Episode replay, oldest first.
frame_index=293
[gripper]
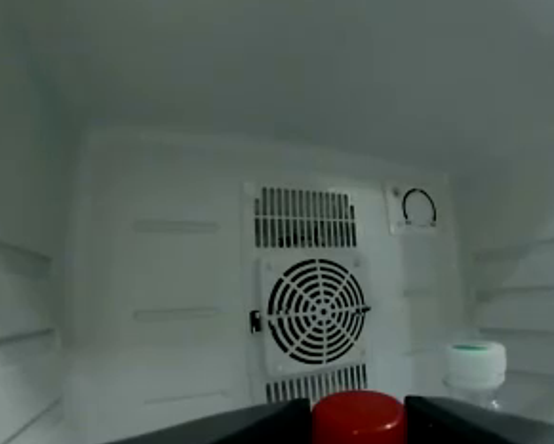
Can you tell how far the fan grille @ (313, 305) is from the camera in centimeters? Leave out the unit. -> 20.6
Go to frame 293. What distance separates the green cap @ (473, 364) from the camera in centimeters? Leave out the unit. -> 10.4
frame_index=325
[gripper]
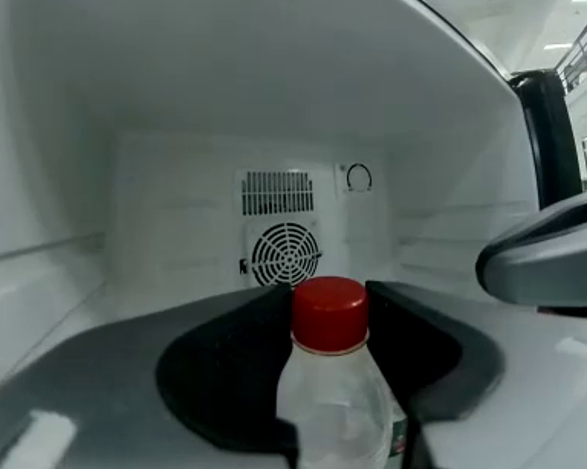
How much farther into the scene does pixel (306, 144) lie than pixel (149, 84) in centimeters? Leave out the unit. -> 14.8
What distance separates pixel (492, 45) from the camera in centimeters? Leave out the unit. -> 373.2
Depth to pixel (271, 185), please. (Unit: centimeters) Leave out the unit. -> 26.0
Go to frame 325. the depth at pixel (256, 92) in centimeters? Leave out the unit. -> 14.4
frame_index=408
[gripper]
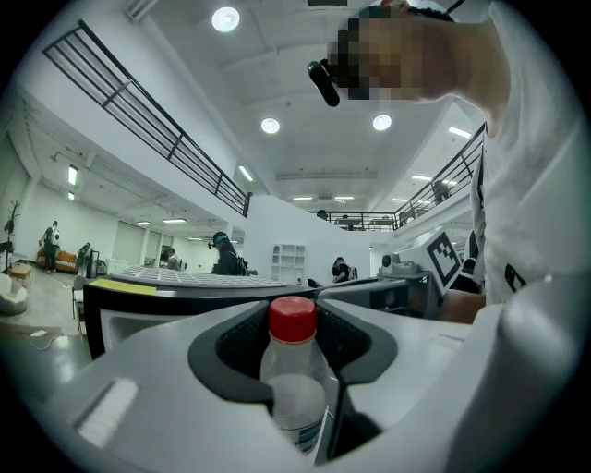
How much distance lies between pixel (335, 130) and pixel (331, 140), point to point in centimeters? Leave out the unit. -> 48.3
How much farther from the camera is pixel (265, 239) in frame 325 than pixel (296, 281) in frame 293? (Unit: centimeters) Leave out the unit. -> 4.7
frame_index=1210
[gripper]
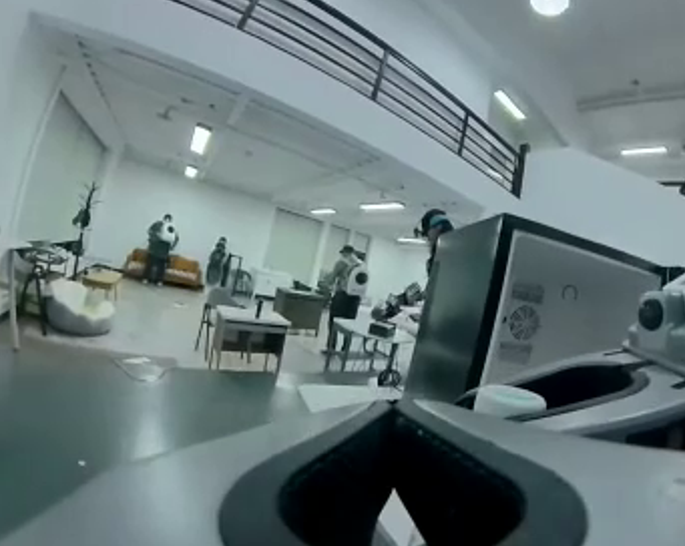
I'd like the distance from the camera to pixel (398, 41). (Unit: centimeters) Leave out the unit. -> 312.3
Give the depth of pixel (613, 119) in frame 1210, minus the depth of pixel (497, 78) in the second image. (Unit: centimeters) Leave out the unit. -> 466.2
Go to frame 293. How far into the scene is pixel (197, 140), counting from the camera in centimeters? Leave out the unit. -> 22.2
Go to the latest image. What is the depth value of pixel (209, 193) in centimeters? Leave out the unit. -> 659.4
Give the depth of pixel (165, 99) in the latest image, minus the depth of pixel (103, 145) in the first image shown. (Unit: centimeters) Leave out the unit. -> 303.5
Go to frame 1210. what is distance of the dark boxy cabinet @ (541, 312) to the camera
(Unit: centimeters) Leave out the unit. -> 62.8
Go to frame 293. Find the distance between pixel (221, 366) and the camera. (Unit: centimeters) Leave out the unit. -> 18.9
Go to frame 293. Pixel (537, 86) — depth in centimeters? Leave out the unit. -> 13.7
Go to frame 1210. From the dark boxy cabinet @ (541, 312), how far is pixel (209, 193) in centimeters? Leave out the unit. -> 716.2
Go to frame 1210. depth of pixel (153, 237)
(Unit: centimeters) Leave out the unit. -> 624.4
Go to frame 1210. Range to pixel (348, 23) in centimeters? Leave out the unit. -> 268.8
